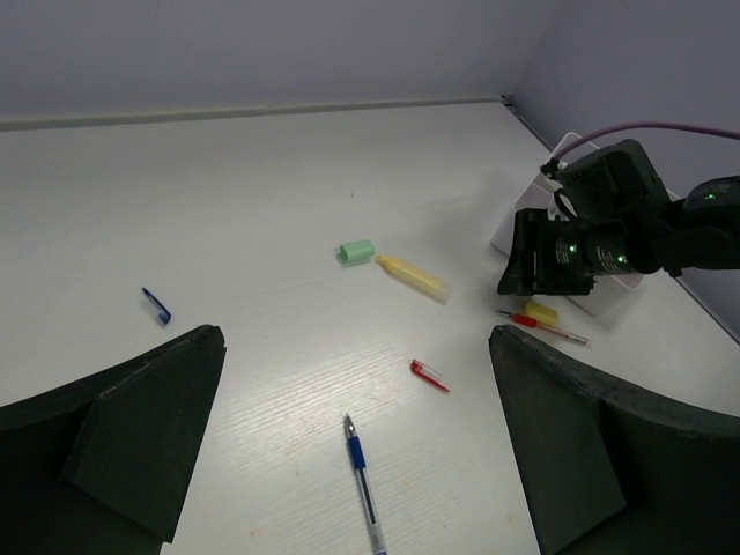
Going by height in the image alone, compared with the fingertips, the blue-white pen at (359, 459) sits lower.
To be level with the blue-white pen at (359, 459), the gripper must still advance 0.052m.
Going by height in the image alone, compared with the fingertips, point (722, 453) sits lower.
